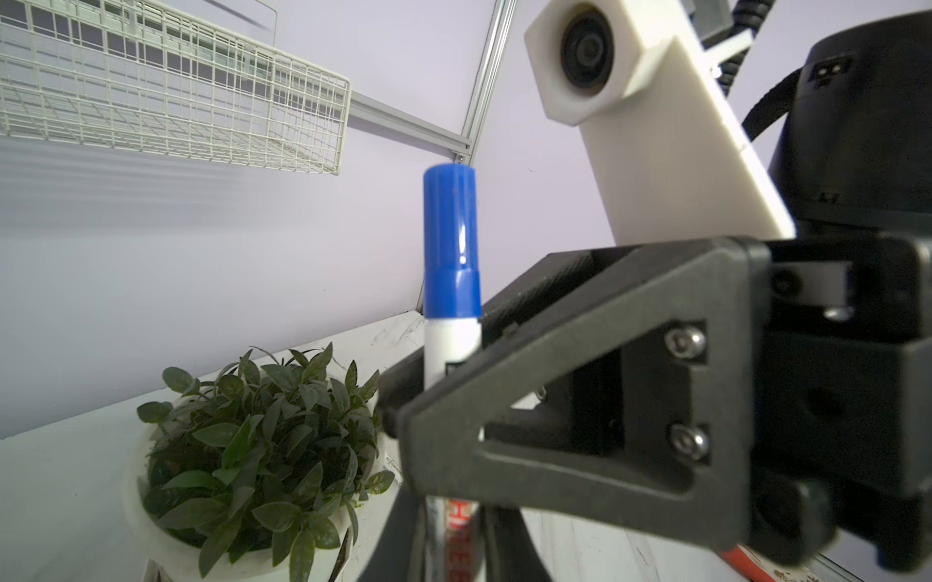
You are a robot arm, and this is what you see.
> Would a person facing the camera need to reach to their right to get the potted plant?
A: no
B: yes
B: yes
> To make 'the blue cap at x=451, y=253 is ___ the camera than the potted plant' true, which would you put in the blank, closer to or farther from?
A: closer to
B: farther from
A: closer to
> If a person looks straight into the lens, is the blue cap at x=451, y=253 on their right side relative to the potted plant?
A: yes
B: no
B: no
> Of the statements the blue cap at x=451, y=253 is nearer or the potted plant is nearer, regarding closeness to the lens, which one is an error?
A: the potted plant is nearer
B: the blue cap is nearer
A: the potted plant is nearer
